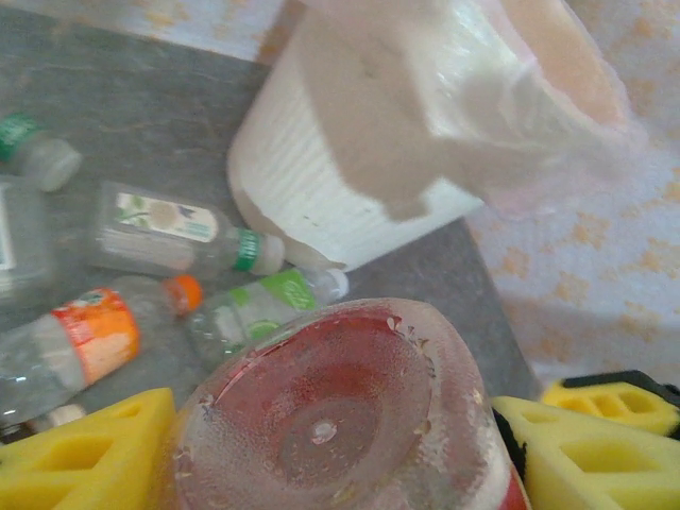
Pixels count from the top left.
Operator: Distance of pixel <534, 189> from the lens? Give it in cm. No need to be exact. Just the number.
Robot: 29
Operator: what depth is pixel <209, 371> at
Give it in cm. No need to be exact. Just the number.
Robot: 36
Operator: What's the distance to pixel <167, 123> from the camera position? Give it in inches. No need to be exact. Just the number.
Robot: 17
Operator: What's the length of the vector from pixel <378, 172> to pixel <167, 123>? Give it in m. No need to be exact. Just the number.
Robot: 0.26
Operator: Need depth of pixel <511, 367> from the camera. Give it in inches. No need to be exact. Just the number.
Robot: 25
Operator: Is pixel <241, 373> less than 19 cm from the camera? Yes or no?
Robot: yes
